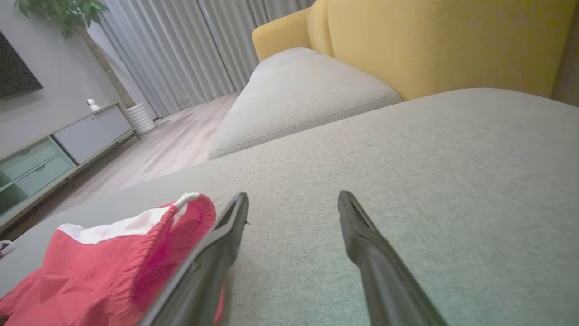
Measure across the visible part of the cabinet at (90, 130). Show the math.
Physical size ≈ 32.0 cm
Opposite edges: (83, 119), (102, 148)
Apparent size = √((102 - 83)² + (148 - 119)²) = 35 px
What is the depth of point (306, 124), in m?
0.57
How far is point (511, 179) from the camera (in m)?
0.18
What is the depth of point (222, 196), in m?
0.28
